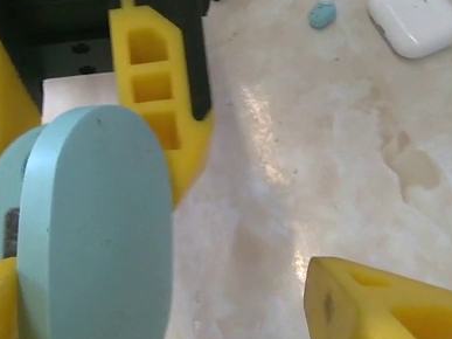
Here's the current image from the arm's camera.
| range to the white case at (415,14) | 30.4 cm |
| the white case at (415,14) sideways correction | 16.5 cm right |
